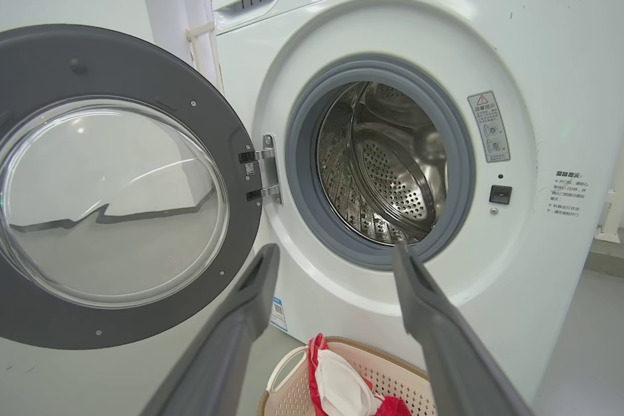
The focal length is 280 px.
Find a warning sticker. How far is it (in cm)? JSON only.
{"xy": [482, 103], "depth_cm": 31.5}
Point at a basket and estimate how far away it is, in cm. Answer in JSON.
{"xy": [398, 379], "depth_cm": 49.2}
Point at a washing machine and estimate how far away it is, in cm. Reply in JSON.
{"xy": [413, 127], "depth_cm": 69.4}
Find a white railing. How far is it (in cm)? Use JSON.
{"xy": [622, 198], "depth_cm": 83.9}
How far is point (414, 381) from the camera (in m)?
0.47
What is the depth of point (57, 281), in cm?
36.5
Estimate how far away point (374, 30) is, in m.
0.36
